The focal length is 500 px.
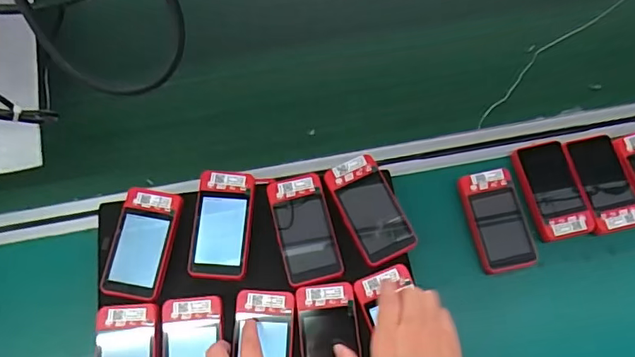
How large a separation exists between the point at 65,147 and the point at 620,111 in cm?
74.8

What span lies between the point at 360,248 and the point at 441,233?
0.379ft

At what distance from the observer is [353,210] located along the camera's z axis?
567 millimetres

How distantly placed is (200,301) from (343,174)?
209 millimetres

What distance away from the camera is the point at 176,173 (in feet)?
2.34

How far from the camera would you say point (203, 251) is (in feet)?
1.82

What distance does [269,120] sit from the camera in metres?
0.68

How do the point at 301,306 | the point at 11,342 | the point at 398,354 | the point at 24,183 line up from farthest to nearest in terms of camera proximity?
the point at 24,183 > the point at 11,342 > the point at 301,306 > the point at 398,354

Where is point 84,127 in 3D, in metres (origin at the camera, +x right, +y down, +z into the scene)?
(-0.319, -0.069, 0.689)

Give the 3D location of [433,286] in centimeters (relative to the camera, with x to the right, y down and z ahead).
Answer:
(13.9, 12.8, 60.0)

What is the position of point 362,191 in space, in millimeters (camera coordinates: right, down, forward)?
(51, 15, 572)

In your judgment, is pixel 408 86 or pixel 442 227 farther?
pixel 408 86

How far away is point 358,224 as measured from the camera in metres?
0.56

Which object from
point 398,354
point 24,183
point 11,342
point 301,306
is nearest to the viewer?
point 398,354

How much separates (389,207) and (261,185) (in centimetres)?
15.0

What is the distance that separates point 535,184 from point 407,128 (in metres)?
0.18

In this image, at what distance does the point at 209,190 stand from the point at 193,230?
4.8 cm

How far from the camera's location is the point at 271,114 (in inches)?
26.50

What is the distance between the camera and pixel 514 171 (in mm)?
624

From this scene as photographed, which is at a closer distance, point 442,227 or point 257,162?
point 442,227

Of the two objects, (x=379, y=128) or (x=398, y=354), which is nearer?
(x=398, y=354)

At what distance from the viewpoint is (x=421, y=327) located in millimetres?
443

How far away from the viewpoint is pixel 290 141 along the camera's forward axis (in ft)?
2.22
